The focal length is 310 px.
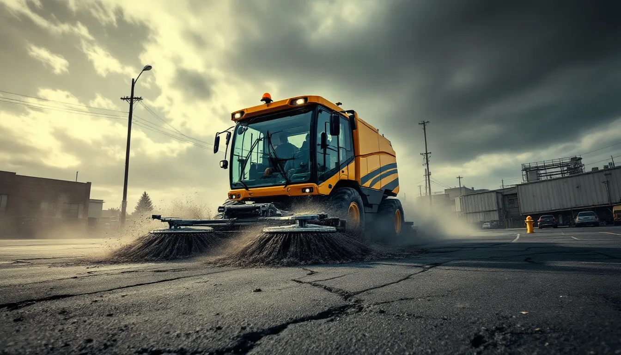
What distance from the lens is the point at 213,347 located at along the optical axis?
4.33 ft

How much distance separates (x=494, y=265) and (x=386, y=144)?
6512mm

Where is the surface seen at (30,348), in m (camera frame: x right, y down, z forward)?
(-1.15, 0.70, 1.29)

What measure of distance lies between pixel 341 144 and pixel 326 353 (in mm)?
6117

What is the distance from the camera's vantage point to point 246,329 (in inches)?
60.2

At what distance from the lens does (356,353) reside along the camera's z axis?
1.25 m

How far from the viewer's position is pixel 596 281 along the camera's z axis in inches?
107

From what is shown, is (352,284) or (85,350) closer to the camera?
(85,350)

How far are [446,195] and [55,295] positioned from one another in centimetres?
7893

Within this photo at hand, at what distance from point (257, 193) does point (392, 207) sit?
14.5 feet

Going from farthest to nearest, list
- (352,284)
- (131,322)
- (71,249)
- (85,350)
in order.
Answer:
(71,249) > (352,284) > (131,322) > (85,350)

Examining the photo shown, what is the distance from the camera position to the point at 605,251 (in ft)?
18.0

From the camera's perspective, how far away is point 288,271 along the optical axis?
11.9 feet

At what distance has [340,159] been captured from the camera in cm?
697

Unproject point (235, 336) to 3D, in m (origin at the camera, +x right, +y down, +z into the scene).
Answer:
(-0.34, 0.73, 1.45)

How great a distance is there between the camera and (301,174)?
249 inches

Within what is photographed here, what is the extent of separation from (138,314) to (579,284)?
10.8 feet

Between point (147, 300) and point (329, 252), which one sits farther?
point (329, 252)

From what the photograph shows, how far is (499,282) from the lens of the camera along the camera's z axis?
9.11 ft

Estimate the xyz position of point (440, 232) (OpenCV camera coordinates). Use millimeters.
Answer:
(6435, 2741, 15617)

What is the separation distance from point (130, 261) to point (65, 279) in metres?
1.84

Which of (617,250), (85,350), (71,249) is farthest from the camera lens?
(71,249)

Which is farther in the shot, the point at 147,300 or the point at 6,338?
the point at 147,300
